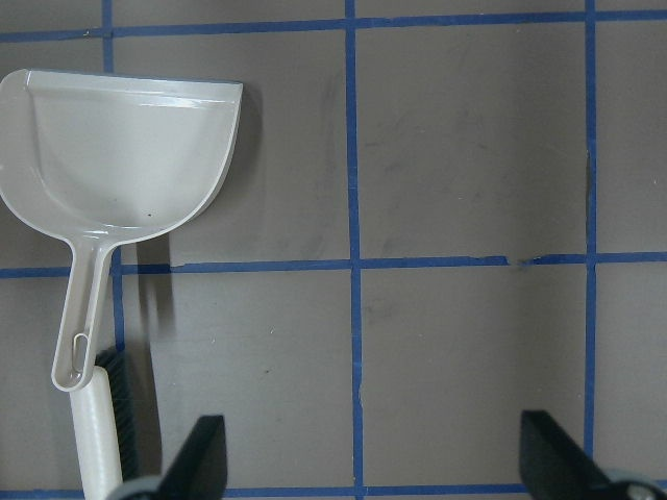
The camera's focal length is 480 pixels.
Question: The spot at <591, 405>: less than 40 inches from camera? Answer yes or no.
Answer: yes

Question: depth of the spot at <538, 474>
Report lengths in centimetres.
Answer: Roughly 13.3 centimetres.

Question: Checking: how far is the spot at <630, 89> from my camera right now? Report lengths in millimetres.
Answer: It's about 473 millimetres away.

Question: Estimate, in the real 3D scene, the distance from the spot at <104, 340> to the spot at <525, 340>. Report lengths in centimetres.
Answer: That's roughly 43.3 centimetres.

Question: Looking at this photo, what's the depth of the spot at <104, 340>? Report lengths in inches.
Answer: That's 19.7 inches.

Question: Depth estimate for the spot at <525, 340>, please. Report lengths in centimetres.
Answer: 49.0 centimetres, roughly.

